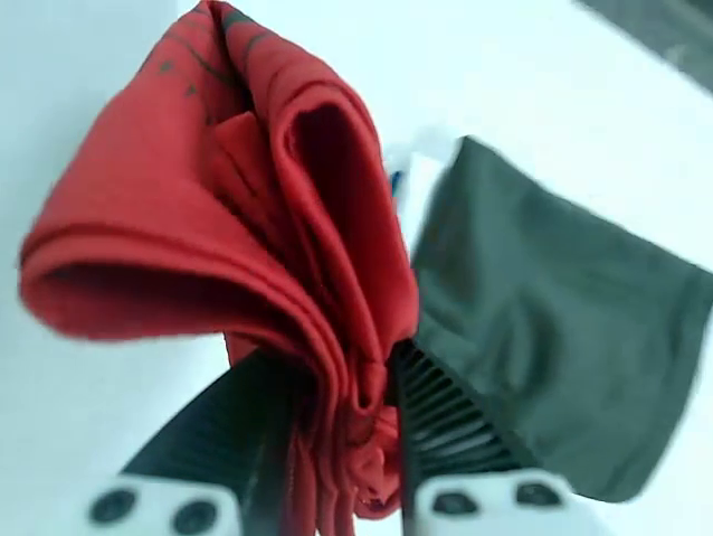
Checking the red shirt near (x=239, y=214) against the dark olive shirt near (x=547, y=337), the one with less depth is the red shirt.
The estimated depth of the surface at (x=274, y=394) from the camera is 106 mm.
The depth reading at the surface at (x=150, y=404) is 272 mm.
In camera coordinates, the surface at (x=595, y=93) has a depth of 355 mm.
